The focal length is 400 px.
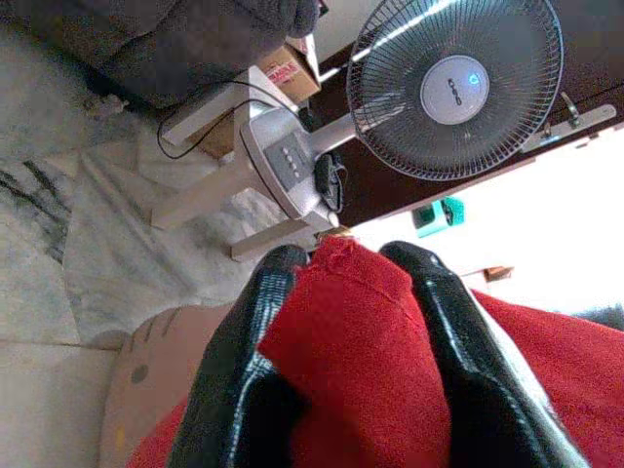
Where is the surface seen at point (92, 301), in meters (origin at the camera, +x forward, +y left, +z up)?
(0.774, 0.443, -0.132)

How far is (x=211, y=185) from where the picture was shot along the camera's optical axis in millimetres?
844

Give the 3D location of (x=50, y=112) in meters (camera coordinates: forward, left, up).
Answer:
(0.828, 0.564, 0.260)

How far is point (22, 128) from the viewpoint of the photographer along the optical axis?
77.8 centimetres

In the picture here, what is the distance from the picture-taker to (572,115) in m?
1.22

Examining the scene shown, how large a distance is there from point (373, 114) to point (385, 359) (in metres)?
0.70

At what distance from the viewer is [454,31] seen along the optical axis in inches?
24.67

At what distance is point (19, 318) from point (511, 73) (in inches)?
36.49

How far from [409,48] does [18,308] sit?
2.594 ft

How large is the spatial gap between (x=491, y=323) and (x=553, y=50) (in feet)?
2.35

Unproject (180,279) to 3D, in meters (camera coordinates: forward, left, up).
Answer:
(0.963, 0.331, -0.109)

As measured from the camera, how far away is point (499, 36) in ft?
2.06

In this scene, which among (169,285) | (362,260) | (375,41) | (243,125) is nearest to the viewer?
(362,260)

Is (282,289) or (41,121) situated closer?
(282,289)

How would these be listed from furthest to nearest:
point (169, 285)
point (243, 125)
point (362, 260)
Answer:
1. point (169, 285)
2. point (243, 125)
3. point (362, 260)

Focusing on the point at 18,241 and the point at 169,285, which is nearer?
the point at 18,241

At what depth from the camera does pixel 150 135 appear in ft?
3.36

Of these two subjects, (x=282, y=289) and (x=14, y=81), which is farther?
(x=14, y=81)

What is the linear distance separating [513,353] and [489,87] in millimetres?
629

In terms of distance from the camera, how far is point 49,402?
2.169ft

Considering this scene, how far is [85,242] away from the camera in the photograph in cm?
80.1

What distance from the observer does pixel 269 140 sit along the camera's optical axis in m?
0.78

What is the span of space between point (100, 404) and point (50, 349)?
0.14 m
